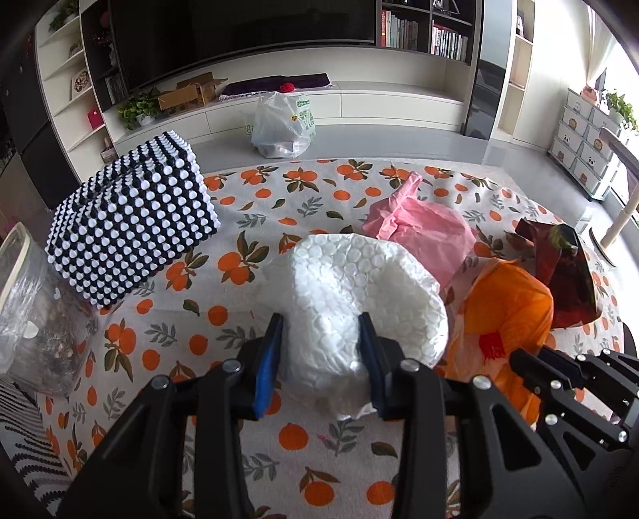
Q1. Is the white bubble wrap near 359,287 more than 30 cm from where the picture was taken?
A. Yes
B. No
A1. B. No

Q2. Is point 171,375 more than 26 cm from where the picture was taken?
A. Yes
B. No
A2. B. No

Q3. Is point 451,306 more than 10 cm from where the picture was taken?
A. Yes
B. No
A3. A. Yes

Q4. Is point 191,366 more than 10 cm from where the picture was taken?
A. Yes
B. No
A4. A. Yes

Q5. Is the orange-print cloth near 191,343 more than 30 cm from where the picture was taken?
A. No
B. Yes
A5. A. No

